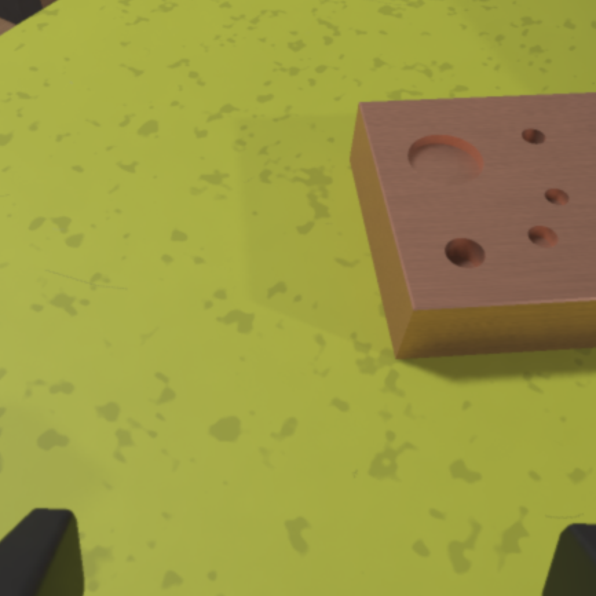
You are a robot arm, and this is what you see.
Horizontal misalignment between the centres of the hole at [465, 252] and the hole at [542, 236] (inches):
1
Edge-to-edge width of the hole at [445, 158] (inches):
1
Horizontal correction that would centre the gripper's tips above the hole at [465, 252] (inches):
4
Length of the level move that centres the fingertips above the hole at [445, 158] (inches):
5
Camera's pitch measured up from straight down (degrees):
38
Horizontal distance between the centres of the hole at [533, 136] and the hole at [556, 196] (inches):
1
